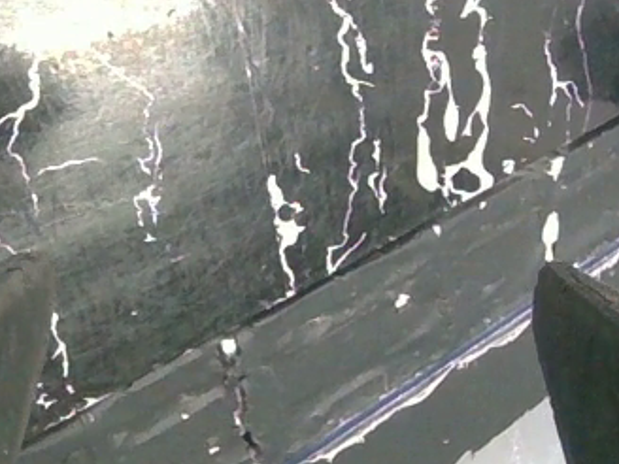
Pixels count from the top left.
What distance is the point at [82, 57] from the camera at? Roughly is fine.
21 cm.

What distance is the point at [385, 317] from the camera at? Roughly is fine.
32 cm.

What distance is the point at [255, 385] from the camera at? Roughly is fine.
29 cm.

